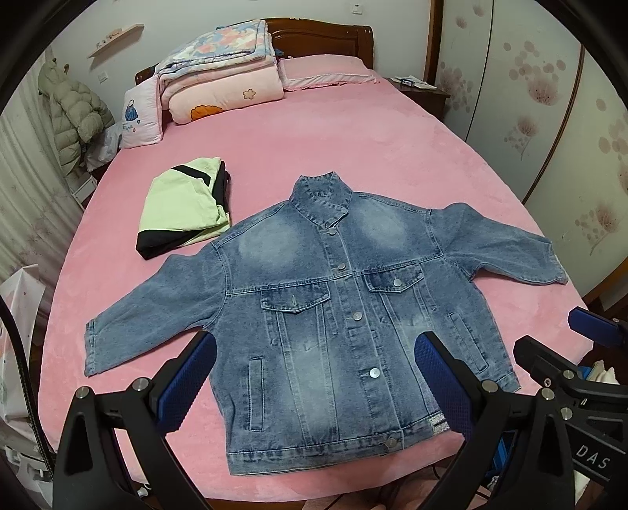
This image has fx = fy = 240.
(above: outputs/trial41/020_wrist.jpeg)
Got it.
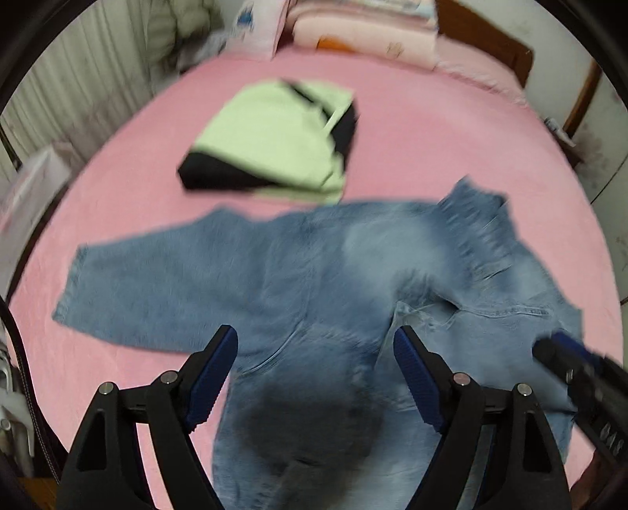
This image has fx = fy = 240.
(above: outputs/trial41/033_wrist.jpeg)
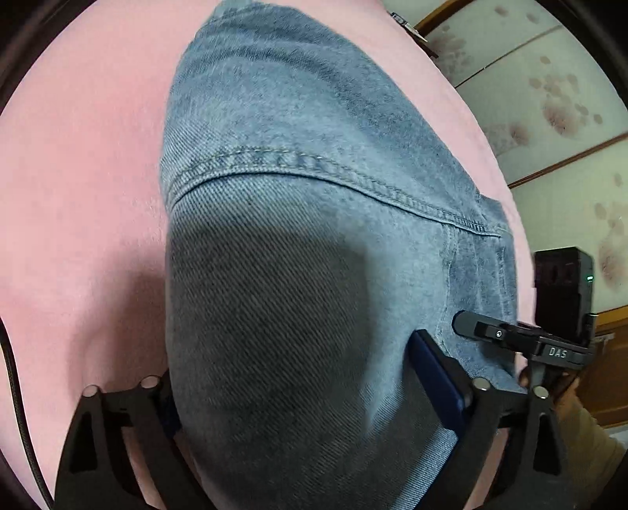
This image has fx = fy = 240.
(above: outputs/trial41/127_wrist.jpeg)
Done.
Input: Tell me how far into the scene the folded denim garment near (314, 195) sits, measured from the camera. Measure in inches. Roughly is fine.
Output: About 3 inches
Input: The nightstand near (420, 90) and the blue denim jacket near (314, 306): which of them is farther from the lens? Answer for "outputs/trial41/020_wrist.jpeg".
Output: The nightstand
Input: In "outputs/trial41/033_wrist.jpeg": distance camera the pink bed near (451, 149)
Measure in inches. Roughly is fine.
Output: About 17 inches
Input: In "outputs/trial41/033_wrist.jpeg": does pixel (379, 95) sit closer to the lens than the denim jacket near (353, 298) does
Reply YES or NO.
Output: NO
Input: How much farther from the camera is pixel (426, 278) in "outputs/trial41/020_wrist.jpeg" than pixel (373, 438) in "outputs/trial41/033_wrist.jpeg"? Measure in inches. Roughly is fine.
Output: 10 inches
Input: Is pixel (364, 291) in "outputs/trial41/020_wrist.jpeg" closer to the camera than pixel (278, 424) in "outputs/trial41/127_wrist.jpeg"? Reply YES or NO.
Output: NO
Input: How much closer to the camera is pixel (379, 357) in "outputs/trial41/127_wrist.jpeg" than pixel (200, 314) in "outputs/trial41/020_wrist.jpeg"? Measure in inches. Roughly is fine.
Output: 14 inches
